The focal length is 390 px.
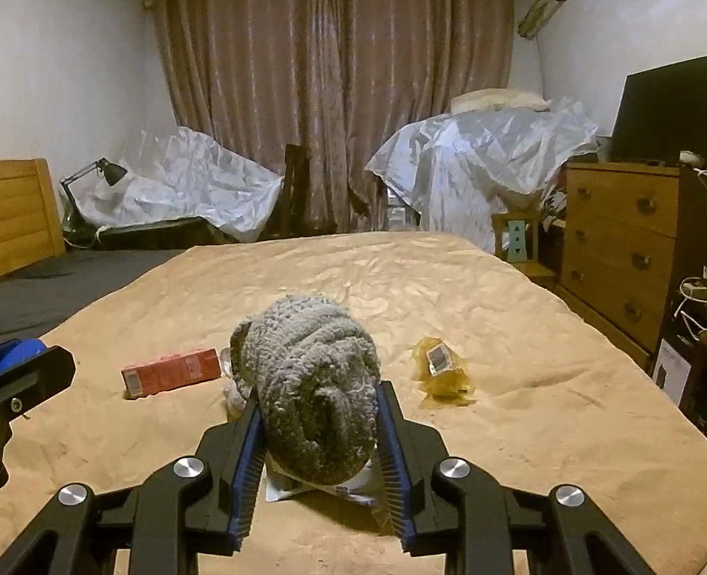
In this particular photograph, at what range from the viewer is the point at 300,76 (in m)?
2.473

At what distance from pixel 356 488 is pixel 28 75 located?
2.268 m

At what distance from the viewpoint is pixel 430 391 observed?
1.468 feet

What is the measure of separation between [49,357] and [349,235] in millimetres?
1401

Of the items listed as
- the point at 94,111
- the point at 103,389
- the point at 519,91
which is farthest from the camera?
the point at 519,91

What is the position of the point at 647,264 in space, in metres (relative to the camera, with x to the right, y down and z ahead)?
(1.011, -0.078, 1.063)

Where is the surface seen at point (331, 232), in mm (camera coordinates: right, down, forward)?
(-150, -371, 2643)

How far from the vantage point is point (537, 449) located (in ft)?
1.075

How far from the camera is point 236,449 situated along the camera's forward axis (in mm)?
84

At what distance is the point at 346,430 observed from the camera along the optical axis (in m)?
0.103

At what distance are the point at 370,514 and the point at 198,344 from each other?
0.445 metres

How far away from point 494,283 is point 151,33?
3148 mm

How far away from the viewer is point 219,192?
7.406 ft

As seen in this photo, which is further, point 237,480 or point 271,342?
point 271,342

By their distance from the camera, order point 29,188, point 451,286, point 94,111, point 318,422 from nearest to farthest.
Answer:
point 318,422
point 451,286
point 29,188
point 94,111

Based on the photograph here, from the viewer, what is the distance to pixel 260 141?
2628 millimetres

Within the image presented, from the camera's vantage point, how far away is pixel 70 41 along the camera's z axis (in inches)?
59.05

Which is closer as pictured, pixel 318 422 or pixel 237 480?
pixel 237 480

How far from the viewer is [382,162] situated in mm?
2449

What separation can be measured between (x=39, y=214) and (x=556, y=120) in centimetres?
287.9

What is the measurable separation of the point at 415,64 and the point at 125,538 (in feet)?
9.679

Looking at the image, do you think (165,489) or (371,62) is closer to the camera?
(165,489)

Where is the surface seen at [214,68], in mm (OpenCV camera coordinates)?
(-992, -1620, 2438)
